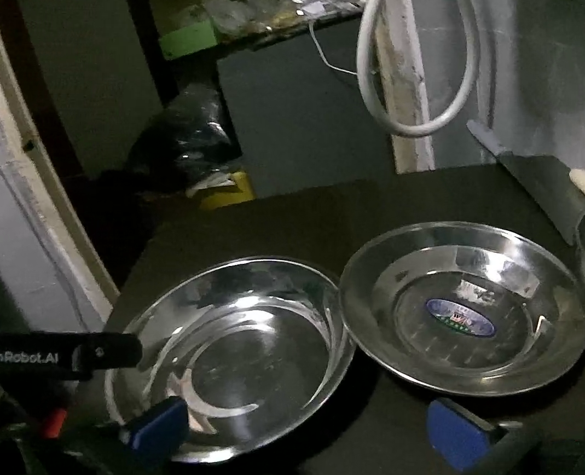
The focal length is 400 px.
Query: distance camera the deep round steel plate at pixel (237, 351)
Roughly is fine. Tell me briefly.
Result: Approximately 26 cm.
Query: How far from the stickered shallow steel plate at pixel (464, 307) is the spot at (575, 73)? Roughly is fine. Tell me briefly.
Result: 29 cm or so.
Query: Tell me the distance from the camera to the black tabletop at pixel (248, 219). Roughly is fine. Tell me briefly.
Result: I'd say 43 cm.
